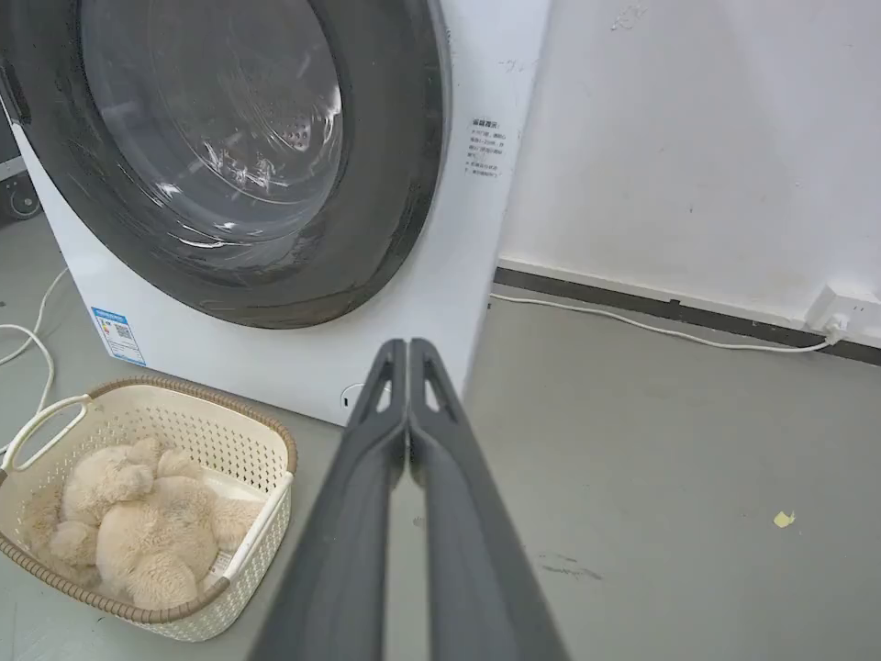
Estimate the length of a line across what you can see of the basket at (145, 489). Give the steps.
Actual size ≈ 25.4 cm
Opposite edges: (88, 604), (197, 387)
Apparent size = √((197 - 88)² + (604 - 387)²) = 243 px
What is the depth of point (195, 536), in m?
0.496
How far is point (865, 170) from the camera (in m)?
0.727
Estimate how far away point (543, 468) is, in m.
0.693
